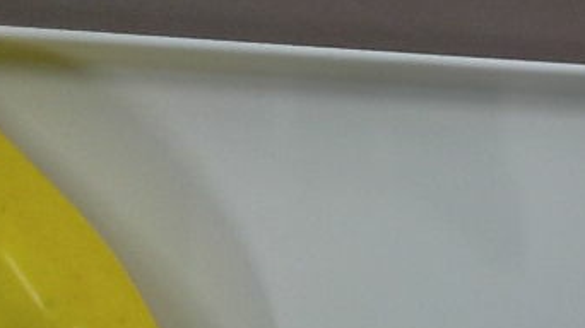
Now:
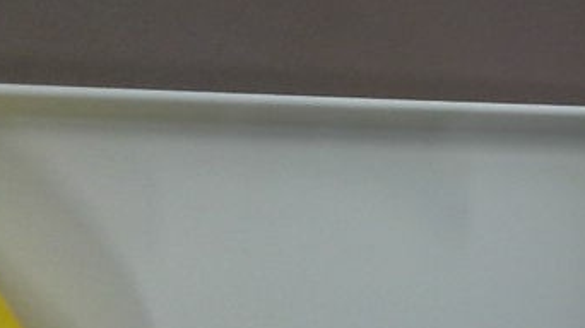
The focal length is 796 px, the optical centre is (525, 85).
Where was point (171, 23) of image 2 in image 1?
out of view
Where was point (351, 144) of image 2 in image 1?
[468, 110]
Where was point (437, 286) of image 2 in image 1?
[557, 263]
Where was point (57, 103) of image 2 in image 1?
[159, 60]
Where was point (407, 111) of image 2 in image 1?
[530, 75]
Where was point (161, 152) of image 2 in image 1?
[267, 115]
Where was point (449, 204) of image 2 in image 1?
[571, 176]
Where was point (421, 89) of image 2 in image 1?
[542, 53]
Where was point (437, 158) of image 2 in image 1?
[558, 126]
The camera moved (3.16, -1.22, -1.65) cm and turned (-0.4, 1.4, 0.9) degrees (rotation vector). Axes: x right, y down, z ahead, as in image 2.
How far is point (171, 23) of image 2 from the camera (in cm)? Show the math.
In image 1: out of view, so can't triangulate
Estimated depth ≈ 24.5 cm
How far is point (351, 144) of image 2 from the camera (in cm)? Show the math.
In image 1: (468, 110)
Lens distortion: small
Corrected for the turn = (468, 110) rotated by (0.4, -1.4, -0.9) degrees = (449, 106)
Shift in x = 449 − 351 = 98 px
Pixels from centre = 449 − 525 = -76 px
Depth = (focal length × move right − pixels from centre × move ahead) / shift = (796 × 3.16 − (-76) × (-1.65)) / 98 = (2515.36 − 125.4) / 98 = 2389.96 / 98 = 24.4 cm
